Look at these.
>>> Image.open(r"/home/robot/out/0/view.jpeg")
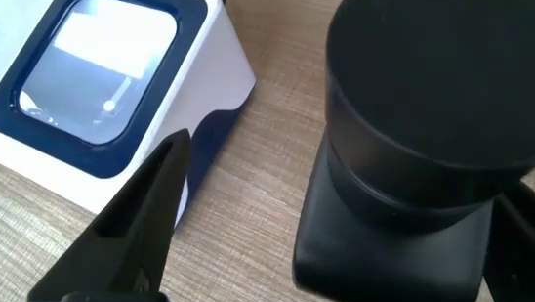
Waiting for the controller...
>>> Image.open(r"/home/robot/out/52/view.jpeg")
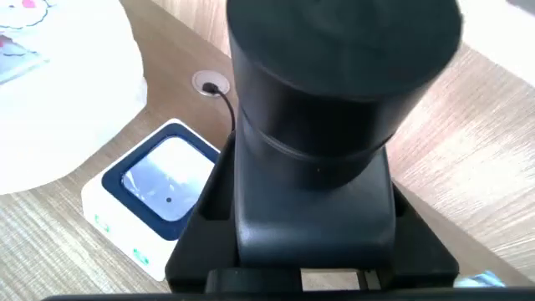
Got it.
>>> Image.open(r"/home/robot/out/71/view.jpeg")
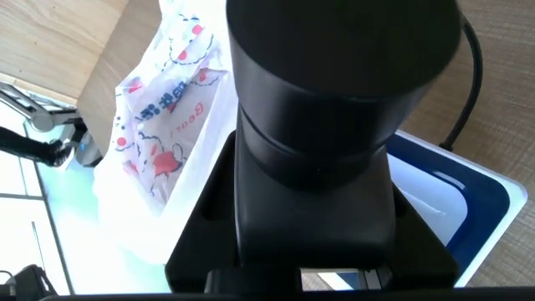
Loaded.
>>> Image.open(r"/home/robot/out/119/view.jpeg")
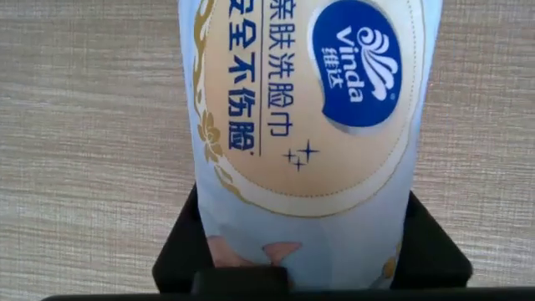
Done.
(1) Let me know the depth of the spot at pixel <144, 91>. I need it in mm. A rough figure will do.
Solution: 162 millimetres.
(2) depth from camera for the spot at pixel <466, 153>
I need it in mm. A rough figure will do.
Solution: 146 millimetres.
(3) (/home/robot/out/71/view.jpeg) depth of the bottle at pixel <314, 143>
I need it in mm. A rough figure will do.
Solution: 49 millimetres.
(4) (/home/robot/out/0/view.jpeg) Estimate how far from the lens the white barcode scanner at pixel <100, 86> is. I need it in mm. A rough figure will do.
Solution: 142 millimetres.
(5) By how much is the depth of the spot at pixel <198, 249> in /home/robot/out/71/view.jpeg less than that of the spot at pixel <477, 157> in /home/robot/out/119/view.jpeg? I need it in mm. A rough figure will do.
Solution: 71 millimetres.
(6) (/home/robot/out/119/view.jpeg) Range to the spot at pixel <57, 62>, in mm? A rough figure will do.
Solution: 168 millimetres.
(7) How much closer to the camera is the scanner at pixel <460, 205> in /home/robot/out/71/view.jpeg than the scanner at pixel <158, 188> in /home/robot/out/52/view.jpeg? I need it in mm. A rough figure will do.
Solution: 101 millimetres.
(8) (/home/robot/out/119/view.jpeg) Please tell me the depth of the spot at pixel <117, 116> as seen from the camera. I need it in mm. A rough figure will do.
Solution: 166 millimetres.
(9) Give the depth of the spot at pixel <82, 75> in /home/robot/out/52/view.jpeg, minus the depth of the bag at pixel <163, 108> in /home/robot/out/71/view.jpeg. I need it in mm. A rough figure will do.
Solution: -163 millimetres.
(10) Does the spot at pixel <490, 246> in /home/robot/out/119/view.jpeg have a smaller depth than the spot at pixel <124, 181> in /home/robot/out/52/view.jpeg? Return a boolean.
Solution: True
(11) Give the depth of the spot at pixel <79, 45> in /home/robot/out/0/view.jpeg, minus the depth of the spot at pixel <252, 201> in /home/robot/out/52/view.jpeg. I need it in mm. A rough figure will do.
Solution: 85 millimetres.
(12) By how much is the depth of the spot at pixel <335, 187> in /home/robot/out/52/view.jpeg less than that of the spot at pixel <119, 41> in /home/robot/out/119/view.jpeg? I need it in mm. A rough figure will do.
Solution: 94 millimetres.
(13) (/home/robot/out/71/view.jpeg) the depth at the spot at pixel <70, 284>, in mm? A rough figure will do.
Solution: 1859 millimetres.
